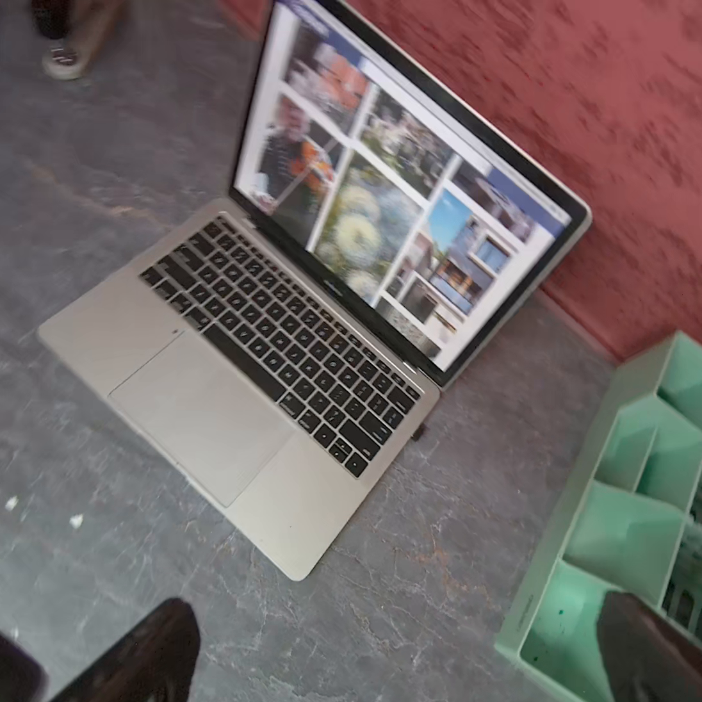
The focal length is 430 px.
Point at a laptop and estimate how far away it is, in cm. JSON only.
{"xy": [275, 342], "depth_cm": 42.3}
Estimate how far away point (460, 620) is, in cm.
38.1
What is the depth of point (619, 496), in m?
0.394
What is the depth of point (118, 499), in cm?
35.1
